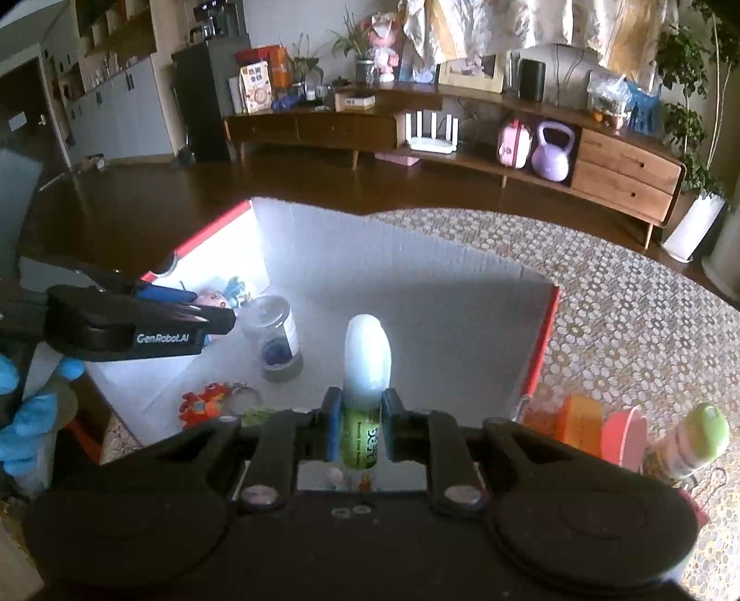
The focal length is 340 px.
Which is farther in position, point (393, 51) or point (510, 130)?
point (393, 51)

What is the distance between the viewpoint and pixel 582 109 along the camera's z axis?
47.32 inches

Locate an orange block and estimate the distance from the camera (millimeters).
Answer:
[578,426], 205 millimeters

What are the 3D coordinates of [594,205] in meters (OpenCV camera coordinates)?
(1.201, -0.569, 1.430)

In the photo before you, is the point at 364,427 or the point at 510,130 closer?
the point at 364,427

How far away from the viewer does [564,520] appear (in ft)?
0.145

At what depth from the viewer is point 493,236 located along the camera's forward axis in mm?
426

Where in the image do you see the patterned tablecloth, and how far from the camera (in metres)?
(624,314), 0.315 metres

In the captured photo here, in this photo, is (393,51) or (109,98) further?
(109,98)

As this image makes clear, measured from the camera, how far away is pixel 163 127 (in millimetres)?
2103

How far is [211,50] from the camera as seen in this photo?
1.488 metres

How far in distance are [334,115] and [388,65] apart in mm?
409

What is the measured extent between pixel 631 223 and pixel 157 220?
256.0cm

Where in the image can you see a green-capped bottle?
(693, 439)

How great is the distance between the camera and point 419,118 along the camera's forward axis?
1506mm

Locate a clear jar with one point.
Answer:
(275, 337)

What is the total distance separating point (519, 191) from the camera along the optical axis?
153.0 centimetres

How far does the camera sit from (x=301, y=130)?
1.681m

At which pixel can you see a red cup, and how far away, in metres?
[624, 436], 0.169 metres

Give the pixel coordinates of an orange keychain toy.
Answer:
(203, 405)

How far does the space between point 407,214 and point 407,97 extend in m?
1.340

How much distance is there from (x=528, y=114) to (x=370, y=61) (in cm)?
81.1

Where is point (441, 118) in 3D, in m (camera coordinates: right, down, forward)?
(0.393, -0.981, 1.487)
